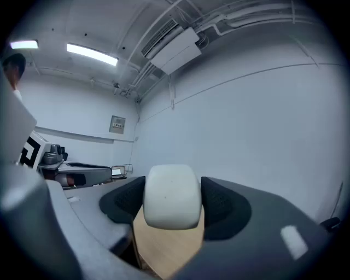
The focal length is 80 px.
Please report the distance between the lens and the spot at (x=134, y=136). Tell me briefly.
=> The spot at (x=134, y=136) sits 237.4 cm from the camera.
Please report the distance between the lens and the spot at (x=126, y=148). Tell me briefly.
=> The spot at (x=126, y=148) sits 218.8 cm from the camera.
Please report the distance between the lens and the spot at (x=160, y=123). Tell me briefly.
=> The spot at (x=160, y=123) sits 170.4 cm from the camera.
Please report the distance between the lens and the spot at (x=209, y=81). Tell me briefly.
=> The spot at (x=209, y=81) sits 105.5 cm from the camera.
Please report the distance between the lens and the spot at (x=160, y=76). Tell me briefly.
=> The spot at (x=160, y=76) sits 179.4 cm from the camera.
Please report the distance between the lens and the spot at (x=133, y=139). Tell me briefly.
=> The spot at (x=133, y=139) sits 235.5 cm from the camera.
